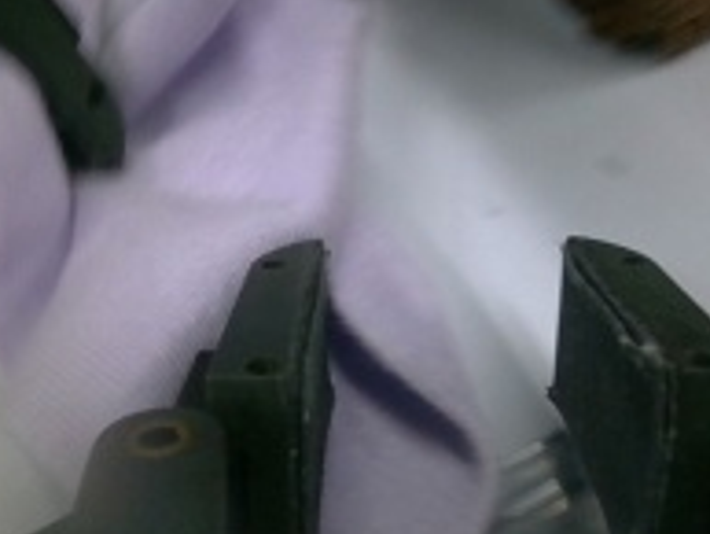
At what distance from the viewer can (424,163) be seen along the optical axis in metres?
0.139

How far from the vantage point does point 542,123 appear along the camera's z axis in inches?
5.51

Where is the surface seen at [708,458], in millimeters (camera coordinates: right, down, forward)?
(31, 17, 68)

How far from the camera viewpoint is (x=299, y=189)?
10.2cm

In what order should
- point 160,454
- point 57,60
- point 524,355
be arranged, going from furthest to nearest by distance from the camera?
1. point 524,355
2. point 57,60
3. point 160,454

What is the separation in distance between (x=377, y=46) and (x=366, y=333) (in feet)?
0.246

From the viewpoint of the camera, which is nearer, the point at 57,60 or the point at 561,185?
the point at 57,60

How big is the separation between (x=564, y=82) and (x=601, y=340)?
0.076 m

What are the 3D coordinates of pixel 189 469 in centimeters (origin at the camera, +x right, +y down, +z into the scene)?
(-1.2, 1.5, 6.1)

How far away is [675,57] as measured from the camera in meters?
0.143

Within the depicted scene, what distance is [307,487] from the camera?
0.221ft

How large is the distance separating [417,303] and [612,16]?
67mm

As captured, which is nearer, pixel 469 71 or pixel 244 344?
pixel 244 344

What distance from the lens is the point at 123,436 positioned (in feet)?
0.213

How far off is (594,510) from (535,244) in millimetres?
42

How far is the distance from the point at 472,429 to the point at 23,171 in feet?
0.202

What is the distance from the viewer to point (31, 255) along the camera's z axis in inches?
3.88

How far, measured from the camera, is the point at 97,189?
10.9 cm

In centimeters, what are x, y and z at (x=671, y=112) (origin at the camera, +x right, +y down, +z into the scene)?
(5.5, -2.7, 13.8)

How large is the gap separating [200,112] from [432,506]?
0.063m

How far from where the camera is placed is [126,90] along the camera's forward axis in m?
0.115

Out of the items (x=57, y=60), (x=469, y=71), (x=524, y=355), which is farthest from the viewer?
(x=469, y=71)

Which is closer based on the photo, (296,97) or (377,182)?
(296,97)
